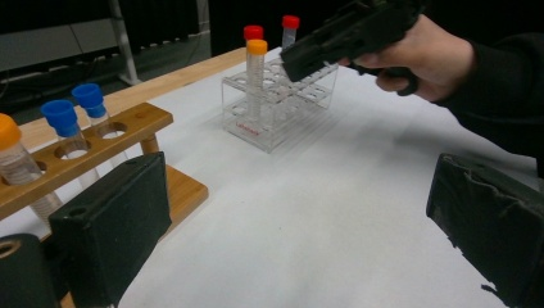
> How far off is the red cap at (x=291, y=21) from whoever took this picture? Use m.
0.360 meters
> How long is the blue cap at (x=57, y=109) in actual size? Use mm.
23 millimeters
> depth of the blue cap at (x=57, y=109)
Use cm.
16.9 centimeters
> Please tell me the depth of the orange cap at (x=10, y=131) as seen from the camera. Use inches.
5.8 inches
